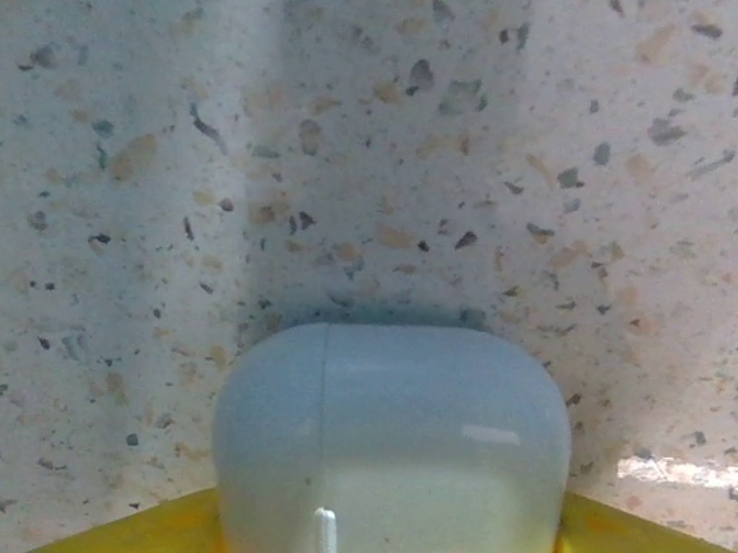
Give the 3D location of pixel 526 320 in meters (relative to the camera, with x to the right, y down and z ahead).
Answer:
(0.021, 0.006, 0.080)

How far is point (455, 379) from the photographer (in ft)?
0.210

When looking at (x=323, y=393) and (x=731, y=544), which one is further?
(x=731, y=544)

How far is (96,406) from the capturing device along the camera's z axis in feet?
0.285

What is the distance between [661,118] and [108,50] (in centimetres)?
6.6

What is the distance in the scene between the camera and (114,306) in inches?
3.21

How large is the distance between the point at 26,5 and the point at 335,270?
4.7cm

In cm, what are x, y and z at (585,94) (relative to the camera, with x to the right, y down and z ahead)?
(2.6, -2.1, 7.0)

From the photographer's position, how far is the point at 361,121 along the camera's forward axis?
7.2 centimetres

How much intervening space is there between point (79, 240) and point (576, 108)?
0.065 metres

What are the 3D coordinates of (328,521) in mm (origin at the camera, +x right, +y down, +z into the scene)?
(-4, 27, 63)

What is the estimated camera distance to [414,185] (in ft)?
0.244

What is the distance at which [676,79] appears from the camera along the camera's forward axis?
0.069 metres

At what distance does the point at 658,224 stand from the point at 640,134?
1.2cm

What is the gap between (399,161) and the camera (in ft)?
0.241

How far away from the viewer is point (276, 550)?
0.065 m

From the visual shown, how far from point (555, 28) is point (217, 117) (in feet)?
0.134

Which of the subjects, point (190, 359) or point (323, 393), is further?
point (190, 359)

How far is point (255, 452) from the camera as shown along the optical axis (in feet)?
0.210

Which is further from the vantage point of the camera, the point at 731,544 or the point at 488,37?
the point at 731,544

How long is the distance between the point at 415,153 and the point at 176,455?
2.26 inches
